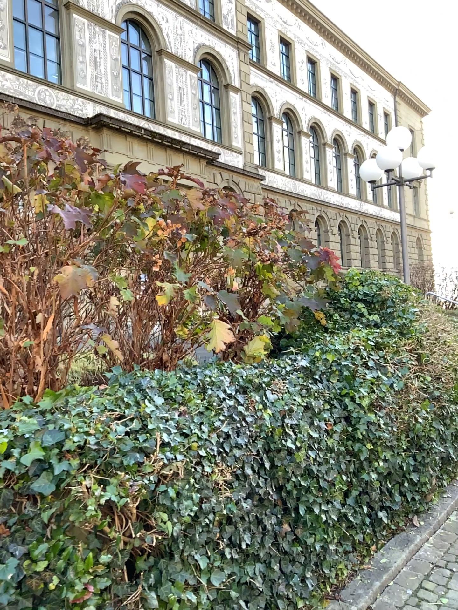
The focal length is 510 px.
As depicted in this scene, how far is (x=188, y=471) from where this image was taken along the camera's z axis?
2012 mm

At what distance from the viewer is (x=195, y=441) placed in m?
2.14

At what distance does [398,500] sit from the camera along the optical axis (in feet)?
11.9

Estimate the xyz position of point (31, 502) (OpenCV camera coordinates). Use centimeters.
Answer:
(-64, 66, 165)

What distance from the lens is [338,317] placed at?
14.3 feet

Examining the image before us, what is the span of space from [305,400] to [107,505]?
1515 millimetres

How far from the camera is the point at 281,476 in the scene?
2.57m

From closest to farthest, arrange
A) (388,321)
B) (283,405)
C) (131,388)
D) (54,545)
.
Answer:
1. (54,545)
2. (131,388)
3. (283,405)
4. (388,321)

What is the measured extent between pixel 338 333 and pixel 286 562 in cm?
179

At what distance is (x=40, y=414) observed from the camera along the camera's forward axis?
1962 mm

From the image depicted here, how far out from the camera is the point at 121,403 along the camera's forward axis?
2.12m

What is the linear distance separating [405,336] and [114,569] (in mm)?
3133

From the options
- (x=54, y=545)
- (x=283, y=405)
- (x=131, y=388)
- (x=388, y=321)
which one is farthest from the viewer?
(x=388, y=321)

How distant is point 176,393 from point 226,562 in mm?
749

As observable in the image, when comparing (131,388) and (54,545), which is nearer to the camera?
(54,545)

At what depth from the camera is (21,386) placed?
106 inches

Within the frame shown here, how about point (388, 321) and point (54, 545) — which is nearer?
point (54, 545)

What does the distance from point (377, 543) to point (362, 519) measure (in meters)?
0.31

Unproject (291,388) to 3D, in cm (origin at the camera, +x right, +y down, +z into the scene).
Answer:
(37, 53, 298)

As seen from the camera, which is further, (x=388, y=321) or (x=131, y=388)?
(x=388, y=321)

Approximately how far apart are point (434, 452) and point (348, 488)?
4.30 ft

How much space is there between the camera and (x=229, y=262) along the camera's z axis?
10.6ft

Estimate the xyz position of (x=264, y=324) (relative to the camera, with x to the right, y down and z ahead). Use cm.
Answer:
(25, 18, 346)
